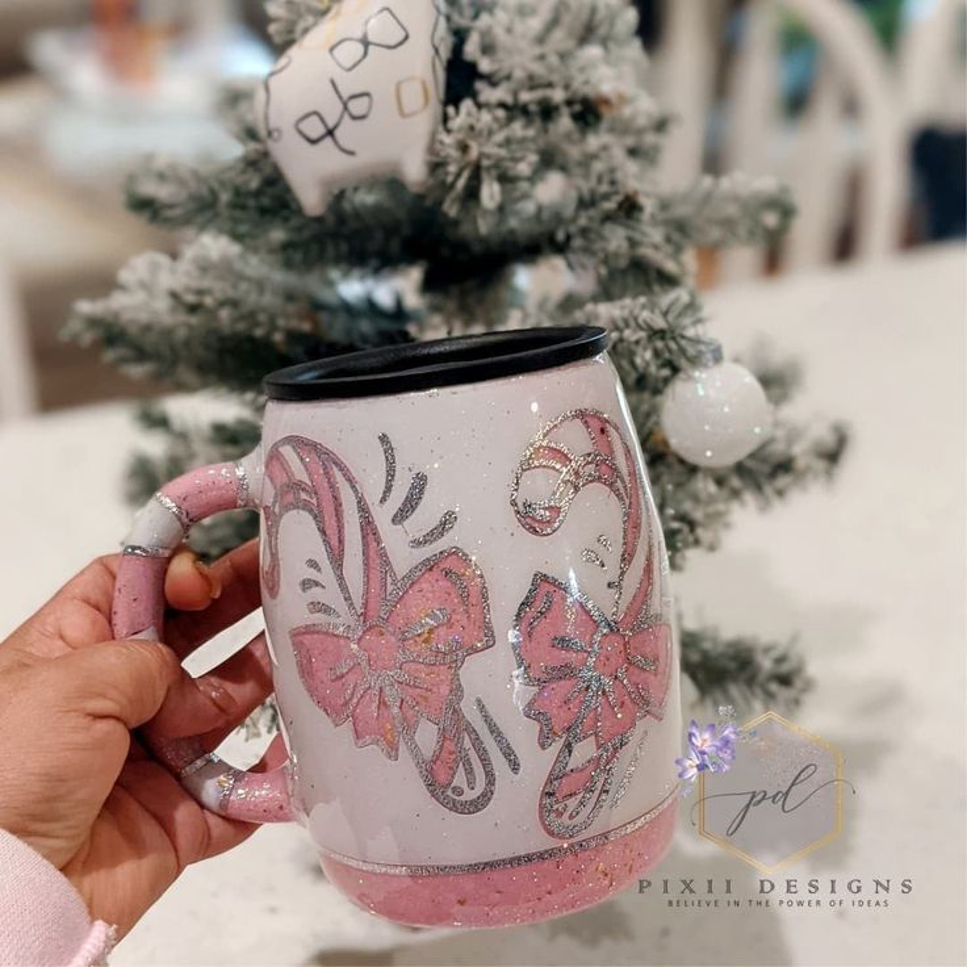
**Question:** Would you say the pink and white mug or the spot at pixel 323,150 is farther from the camera?
**Answer:** The spot at pixel 323,150.

**Question:** How far away does the mug handle at 149,627 sit from the point where this was shot (m)?
**Answer:** 0.404 metres.

**Question:** What is the true 3D distance from the mug handle at 149,627 to the spot at pixel 323,150 (m)?
**Answer:** 0.130 metres.

**Question:** Of the black mug lid and the spot at pixel 774,372, which one is farther from the camera?
**Answer:** The spot at pixel 774,372.

**Question:** How far back from the lens is the spot at pixel 388,402 (m)?
**Answer:** 0.361 metres.

